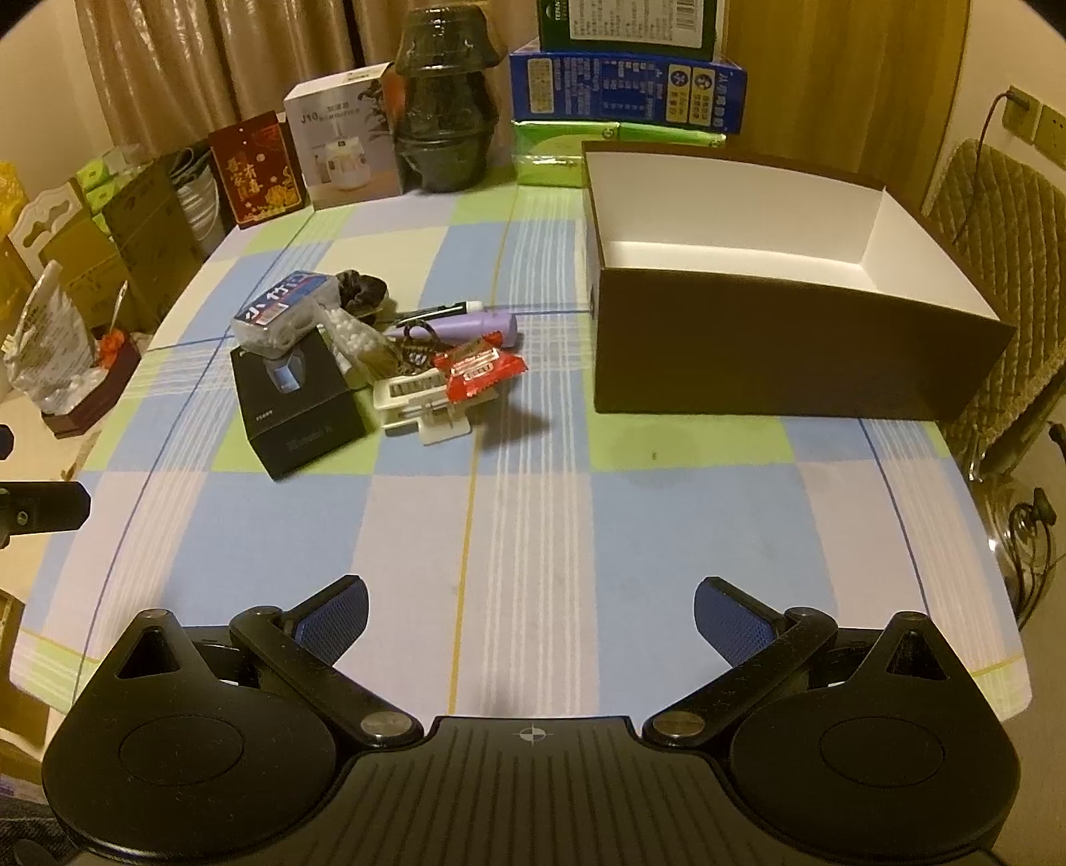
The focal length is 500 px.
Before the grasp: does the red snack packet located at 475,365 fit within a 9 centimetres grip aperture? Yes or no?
yes

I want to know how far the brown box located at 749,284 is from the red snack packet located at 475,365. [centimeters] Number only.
17.2

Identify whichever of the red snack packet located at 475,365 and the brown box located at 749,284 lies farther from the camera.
red snack packet

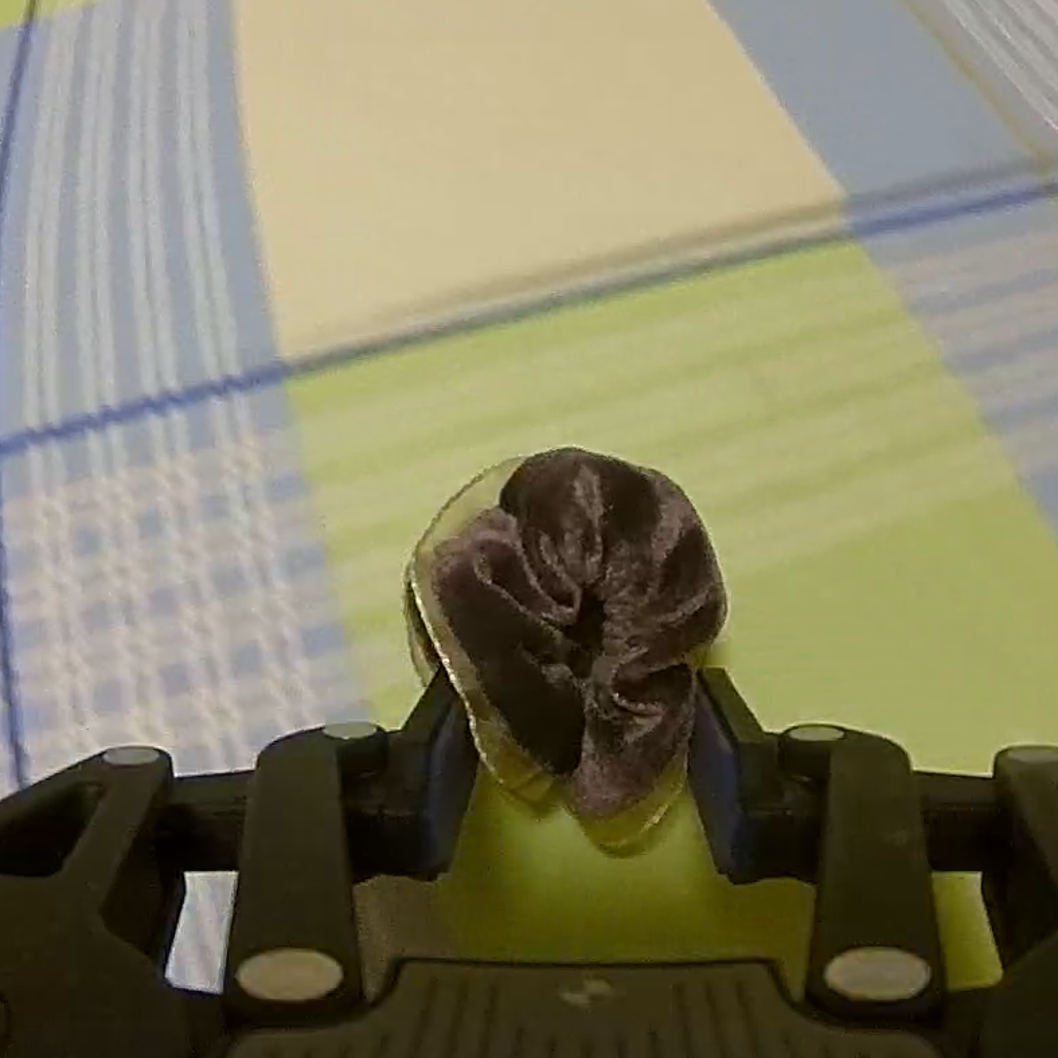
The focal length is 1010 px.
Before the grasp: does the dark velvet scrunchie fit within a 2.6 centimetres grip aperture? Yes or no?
no

